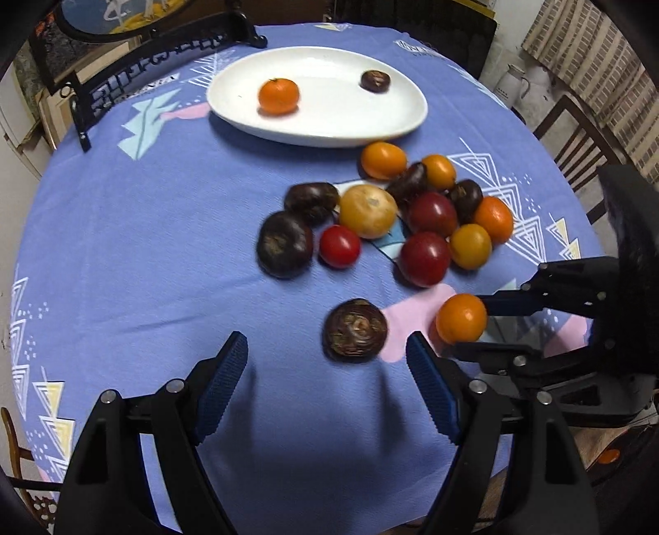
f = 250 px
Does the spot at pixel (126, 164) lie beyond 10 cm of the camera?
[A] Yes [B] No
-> A
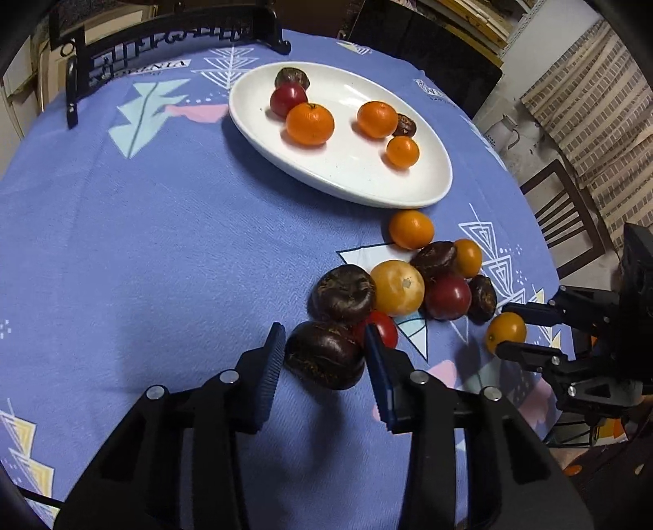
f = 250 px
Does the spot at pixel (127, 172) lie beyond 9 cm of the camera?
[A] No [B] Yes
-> B
